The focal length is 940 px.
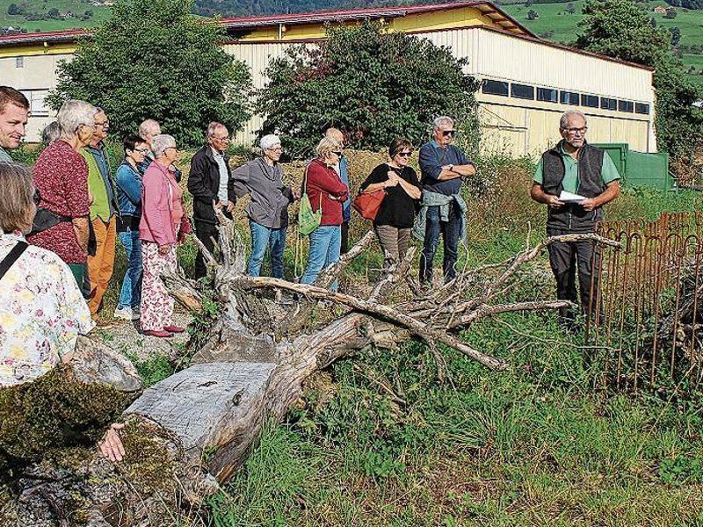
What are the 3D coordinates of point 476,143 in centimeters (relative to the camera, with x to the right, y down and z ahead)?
(254, -243, 1911)

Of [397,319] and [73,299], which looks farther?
[397,319]

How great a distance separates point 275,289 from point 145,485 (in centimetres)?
258

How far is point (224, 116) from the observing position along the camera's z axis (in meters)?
27.1

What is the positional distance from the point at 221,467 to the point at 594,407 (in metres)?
2.68

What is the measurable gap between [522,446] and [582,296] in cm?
256

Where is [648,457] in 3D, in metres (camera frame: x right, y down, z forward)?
(1.66, 1.08, 5.28)

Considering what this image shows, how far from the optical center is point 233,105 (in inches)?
1096

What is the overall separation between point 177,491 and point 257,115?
26.3 metres

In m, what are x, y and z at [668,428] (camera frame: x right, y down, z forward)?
(1.88, 0.98, 5.62)

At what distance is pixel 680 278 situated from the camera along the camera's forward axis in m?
6.14

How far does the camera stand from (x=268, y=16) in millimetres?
39400

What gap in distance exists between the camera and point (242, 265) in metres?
6.18

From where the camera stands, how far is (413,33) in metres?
28.3

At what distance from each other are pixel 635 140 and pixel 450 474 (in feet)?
120

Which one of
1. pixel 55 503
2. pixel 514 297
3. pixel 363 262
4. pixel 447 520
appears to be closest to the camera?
pixel 55 503

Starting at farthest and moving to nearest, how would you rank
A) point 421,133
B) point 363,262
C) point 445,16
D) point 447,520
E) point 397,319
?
point 445,16
point 421,133
point 363,262
point 397,319
point 447,520

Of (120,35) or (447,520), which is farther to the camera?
(120,35)

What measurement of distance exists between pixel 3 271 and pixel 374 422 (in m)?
2.49

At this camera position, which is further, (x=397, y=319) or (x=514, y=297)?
(x=514, y=297)

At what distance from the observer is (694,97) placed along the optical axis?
43270 mm

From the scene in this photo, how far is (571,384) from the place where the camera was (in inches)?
243

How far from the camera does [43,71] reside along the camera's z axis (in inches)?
1427
